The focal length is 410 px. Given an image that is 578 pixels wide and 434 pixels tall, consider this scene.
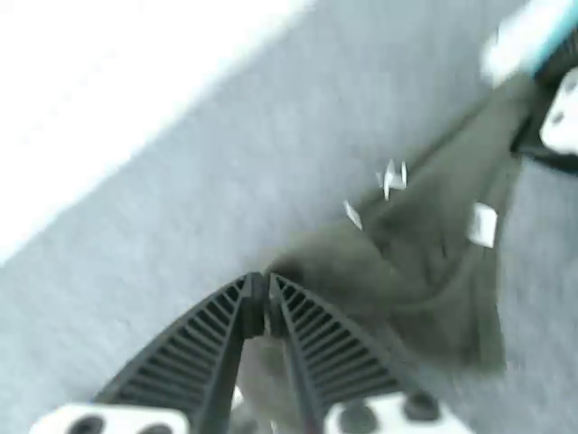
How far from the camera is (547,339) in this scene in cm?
30.2

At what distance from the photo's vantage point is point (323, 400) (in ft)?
0.265

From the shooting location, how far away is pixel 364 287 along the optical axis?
0.288 meters

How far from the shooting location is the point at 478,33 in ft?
1.207

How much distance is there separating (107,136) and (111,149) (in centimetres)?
1.5

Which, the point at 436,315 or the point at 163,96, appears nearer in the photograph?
the point at 436,315

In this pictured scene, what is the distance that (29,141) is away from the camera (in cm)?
40.6

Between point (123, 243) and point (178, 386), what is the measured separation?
31.8 cm

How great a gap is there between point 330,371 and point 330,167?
0.284 metres

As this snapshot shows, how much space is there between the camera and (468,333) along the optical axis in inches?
11.40

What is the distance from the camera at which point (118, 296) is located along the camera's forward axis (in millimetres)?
365

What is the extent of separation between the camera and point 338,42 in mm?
390

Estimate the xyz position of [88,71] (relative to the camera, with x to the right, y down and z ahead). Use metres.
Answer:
(-0.193, -0.143, 0.415)

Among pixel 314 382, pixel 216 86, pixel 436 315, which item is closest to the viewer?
pixel 314 382

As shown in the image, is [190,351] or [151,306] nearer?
[190,351]

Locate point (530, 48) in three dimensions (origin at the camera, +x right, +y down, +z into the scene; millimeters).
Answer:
(211, -140, 347)

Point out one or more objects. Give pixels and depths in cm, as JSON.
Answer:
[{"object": "olive shirt", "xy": [425, 244], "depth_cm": 30.2}]

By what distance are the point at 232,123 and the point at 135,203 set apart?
11.8cm
